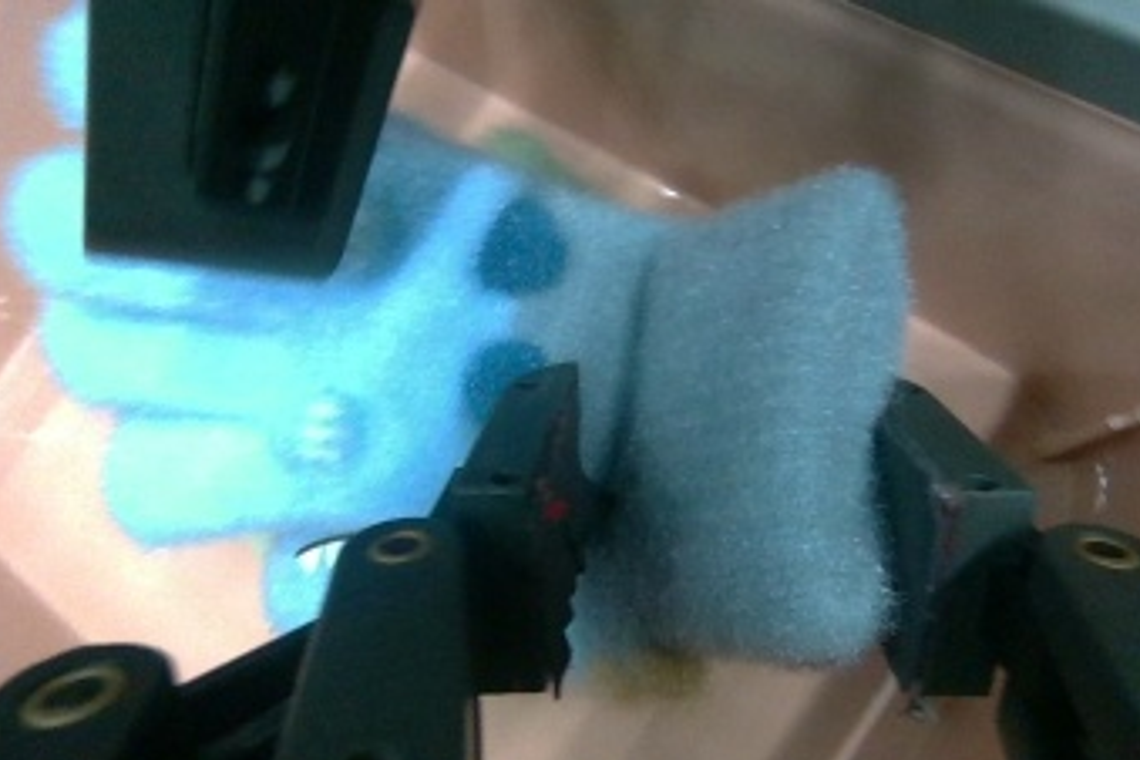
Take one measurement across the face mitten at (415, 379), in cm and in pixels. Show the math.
Real size ~ 11.2 cm
Opposite edges: (45, 343), (868, 425)
Apparent size = sqrt((868 - 45)**2 + (425 - 343)**2) = 827 px
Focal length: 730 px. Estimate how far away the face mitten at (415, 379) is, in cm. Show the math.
Distance = focal length * real size / apparent size = 730 * 11.2 / 827 = 9.9 cm
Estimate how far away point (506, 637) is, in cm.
7.4
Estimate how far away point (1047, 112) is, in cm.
8.9
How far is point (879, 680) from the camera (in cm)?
14.5
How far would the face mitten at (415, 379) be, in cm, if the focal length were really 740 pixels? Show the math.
Distance = focal length * real size / apparent size = 740 * 11.2 / 827 = 10.0 cm
